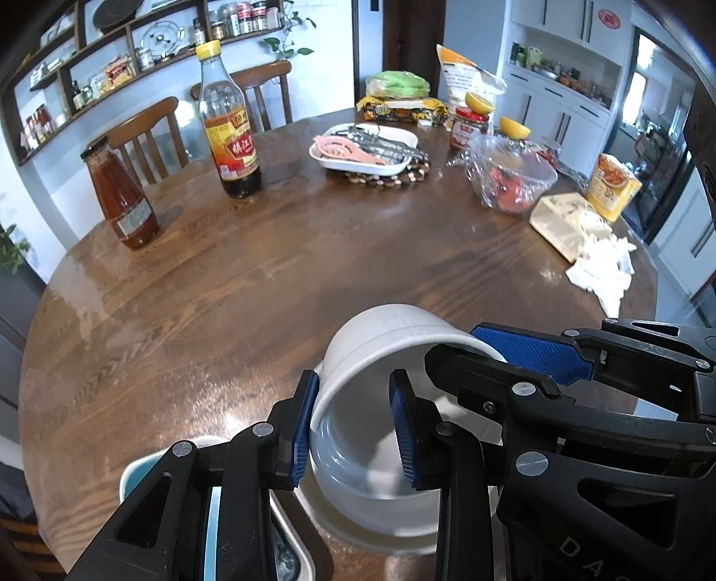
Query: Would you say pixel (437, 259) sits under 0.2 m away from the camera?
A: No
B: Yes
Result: A
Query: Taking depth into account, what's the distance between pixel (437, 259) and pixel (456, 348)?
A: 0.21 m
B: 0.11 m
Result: A
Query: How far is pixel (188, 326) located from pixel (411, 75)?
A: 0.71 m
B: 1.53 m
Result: A
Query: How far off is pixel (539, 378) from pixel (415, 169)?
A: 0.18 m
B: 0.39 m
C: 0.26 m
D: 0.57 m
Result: B
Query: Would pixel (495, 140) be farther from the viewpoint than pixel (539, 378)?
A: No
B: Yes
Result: B
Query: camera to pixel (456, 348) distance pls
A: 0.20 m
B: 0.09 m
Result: B
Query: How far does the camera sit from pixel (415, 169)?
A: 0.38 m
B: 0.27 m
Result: A
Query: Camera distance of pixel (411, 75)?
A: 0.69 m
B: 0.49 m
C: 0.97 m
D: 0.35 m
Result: B
